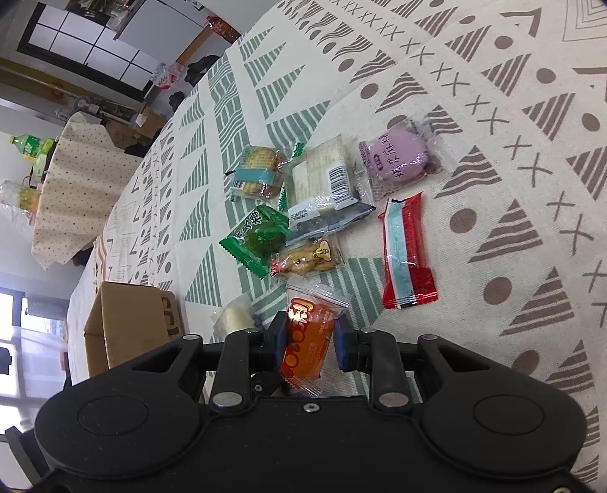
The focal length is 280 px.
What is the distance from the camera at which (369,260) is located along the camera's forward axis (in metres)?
0.182

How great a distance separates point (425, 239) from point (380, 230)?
32 millimetres

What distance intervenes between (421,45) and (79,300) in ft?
4.052

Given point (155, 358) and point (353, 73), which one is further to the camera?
point (353, 73)

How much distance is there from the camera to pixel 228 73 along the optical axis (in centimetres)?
38.0

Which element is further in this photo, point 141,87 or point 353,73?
point 141,87

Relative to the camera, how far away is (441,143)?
16.6cm

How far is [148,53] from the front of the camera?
1.757 meters

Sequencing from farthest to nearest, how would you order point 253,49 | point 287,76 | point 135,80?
point 135,80, point 253,49, point 287,76

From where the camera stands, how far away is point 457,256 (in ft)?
0.485

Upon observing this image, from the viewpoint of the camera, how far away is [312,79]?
0.256 meters

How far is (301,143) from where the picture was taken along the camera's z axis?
0.239 meters

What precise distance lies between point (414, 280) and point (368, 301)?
3.6 cm

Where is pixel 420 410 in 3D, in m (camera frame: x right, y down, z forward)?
(0.024, 0.036, 0.052)

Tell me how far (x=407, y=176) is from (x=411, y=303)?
0.256 feet

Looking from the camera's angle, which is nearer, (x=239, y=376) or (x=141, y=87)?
(x=239, y=376)

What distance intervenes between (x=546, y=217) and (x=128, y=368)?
0.644ft

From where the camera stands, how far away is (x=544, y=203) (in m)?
0.118

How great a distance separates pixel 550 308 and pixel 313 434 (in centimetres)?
14.0

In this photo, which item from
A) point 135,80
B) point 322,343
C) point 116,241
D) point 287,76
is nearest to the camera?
point 322,343

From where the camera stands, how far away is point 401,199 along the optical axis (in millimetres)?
176

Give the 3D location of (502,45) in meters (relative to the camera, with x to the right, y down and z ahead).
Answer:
(0.148, -0.157, 0.136)

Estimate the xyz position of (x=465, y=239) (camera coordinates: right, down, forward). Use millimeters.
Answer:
(89, -5, 146)
